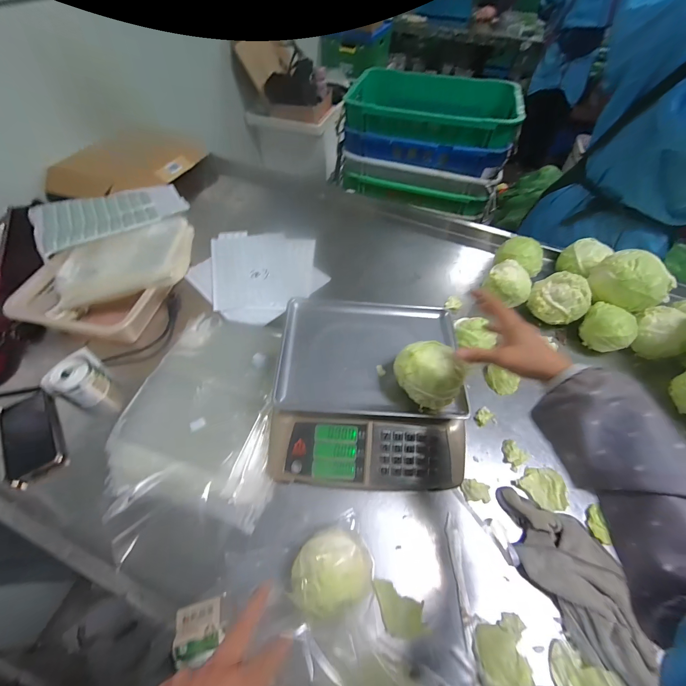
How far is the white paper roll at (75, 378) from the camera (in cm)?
61.9
